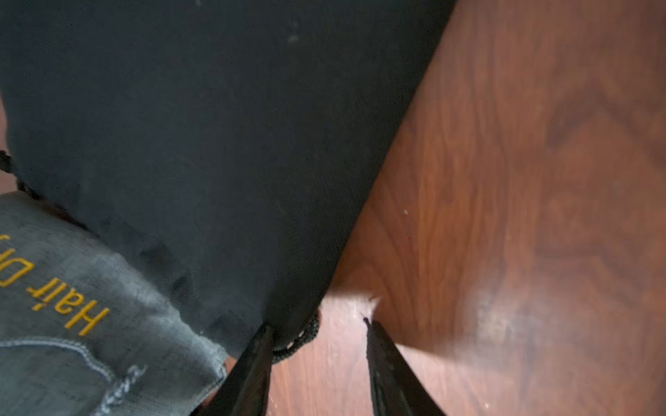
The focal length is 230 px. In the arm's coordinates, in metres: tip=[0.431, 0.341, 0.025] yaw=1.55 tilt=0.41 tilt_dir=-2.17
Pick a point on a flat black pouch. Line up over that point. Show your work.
Flat black pouch: at (215, 125)
Spot straight below the gripper: (328, 326)
Offset right in the picture ≈ -0.046 m
Offset up in the picture ≈ 0.078 m
Picture right, in the arm's axes = (cos(yaw), sin(yaw)) = (cos(1.55), sin(1.55)) = (0.021, 1.000)
Picture up, in the arm's axes = (-sin(yaw), cos(yaw)) = (-1.000, 0.021)
Move = offset right * picture right + offset up * picture up = -0.046 * (0.021, 1.000) + 0.078 * (-1.000, 0.021) = (-0.079, -0.044) m
Target = tip + move = (0.431, 0.341) + (-0.079, -0.044) = (0.352, 0.297) m
Length of the move = sqrt((-0.079)^2 + (-0.044)^2) = 0.090 m
Lined up already (within 0.02 m)? 0.090 >= 0.02, so no
